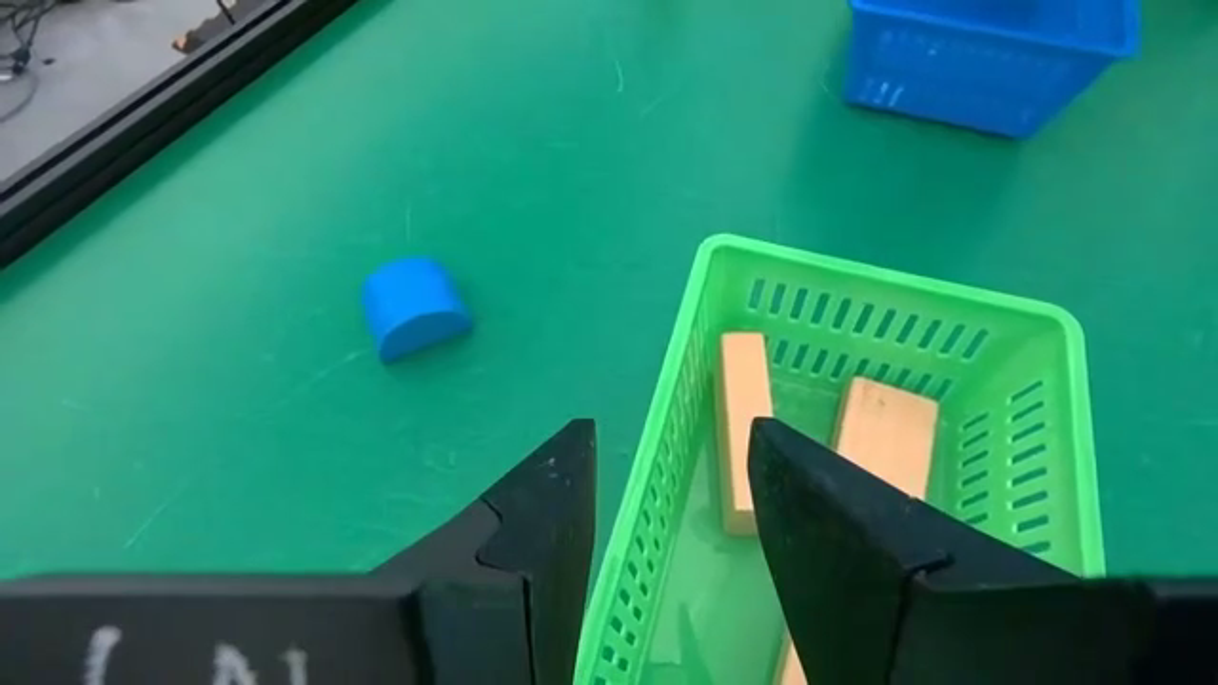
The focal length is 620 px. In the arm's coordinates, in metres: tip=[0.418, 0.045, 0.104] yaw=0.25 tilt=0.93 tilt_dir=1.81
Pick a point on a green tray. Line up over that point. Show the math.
Green tray: pixel (1040, 411)
Going straight down, the gripper lands at: (649, 560)
Gap right in the picture ≈ 0.114 m
Gap up in the picture ≈ 0.037 m
Picture right, in the arm's axes = (cos(yaw), sin(yaw)) = (cos(0.25), sin(0.25)) = (0.969, 0.247)
Picture up, in the arm's axes = (-sin(yaw), cos(yaw)) = (-0.247, 0.969)
Move = gap right * picture right + gap up * picture up = 0.114 * (0.969, 0.247) + 0.037 * (-0.247, 0.969) = (0.101, 0.064) m
New position = tip + move = (0.418, 0.045) + (0.101, 0.064) = (0.519, 0.109) m
Length of the move = sqrt(0.101^2 + 0.064^2) = 0.120 m
Already lined up (within 0.02 m)? 0.120 >= 0.02, so no
